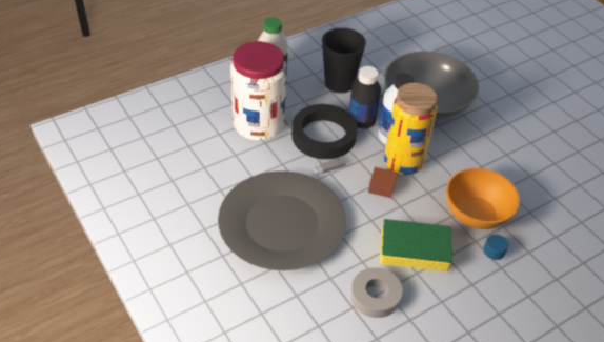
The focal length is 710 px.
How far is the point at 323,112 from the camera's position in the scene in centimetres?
120.6

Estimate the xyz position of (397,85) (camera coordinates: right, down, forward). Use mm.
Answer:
(148, -133, 1112)

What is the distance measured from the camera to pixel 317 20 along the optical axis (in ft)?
8.614

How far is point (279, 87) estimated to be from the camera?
3.653 ft

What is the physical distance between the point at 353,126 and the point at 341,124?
0.035m

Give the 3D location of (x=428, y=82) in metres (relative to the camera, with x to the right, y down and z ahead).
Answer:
(0.230, -0.160, 1.292)

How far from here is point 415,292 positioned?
0.991m

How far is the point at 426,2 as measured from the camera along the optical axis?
1.476 m

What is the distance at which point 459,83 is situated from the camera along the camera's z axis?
50.10 inches

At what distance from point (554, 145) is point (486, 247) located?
0.917ft

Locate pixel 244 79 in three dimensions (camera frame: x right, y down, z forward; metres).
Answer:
(-0.087, -0.139, 1.091)

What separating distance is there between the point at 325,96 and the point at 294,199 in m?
0.251

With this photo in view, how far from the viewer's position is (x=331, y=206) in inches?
42.31

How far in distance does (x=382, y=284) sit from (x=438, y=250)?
0.310ft

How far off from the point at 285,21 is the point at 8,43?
96.0cm

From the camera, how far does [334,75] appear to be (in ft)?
4.062

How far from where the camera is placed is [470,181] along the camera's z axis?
110.7 centimetres
